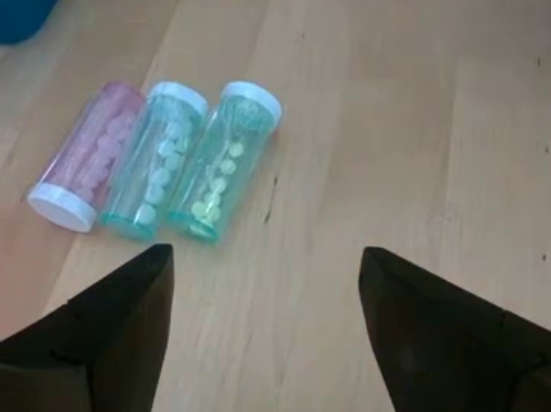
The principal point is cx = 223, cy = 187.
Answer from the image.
Q: Tell me the coordinates of the teal-tinted bottle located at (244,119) in the camera's frame of reference, where the axes are x right, y down, z forward, in millimeters.
A: [8, -28, 201]
